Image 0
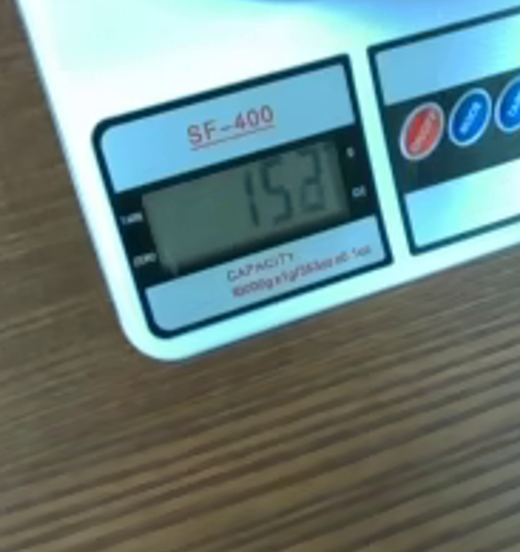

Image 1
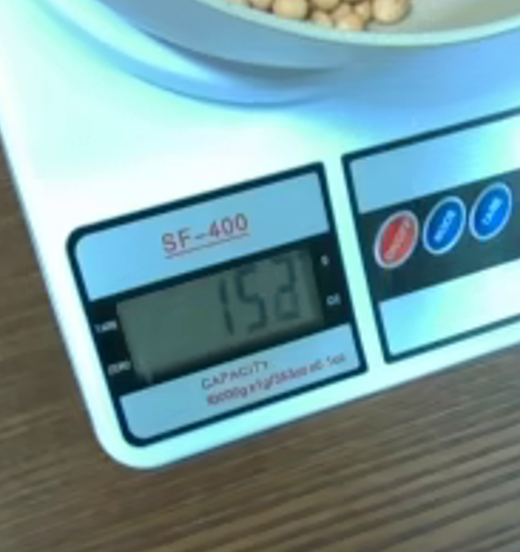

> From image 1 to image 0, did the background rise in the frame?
Yes.
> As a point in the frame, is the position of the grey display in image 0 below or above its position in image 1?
Above.
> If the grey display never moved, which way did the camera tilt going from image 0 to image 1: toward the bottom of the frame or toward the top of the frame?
Toward the top of the frame.
